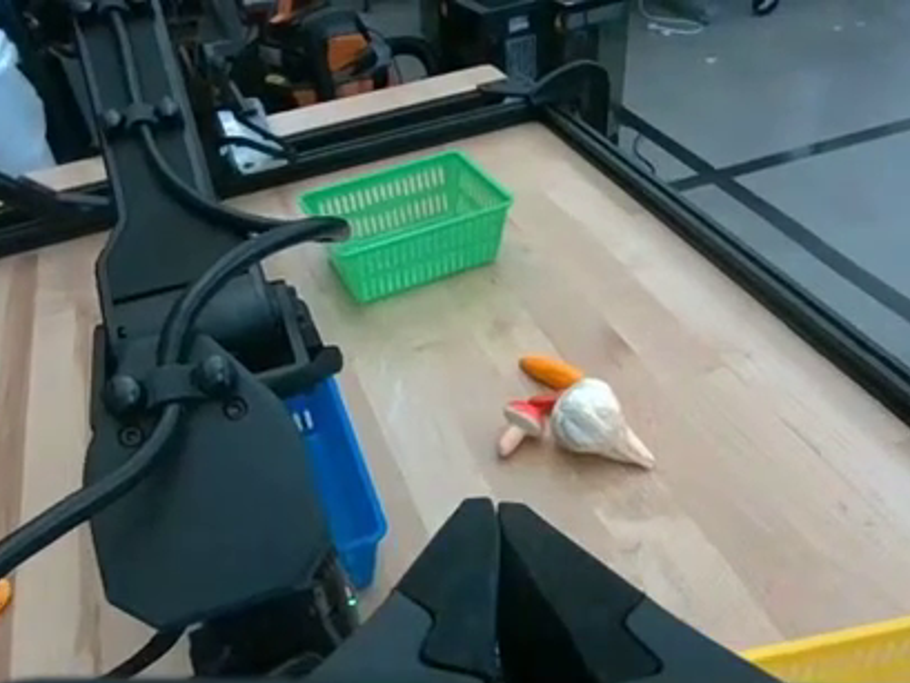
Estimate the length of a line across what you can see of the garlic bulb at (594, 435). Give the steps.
True size ≈ 3.6 cm
Endpoints: (570, 451), (623, 418)
Apparent size = √((623 - 570)² + (451 - 418)²) = 62 px
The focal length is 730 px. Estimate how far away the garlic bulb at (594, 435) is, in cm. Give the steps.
Depth = focal length × true size / apparent size = 730 × 3.6 / 62 = 42.4 cm
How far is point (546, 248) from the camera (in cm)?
61.9
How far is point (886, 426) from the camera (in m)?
0.446
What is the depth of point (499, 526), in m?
0.094
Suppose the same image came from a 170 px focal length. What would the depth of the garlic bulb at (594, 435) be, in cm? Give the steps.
Depth = focal length × true size / apparent size = 170 × 3.6 / 62 = 9.9 cm
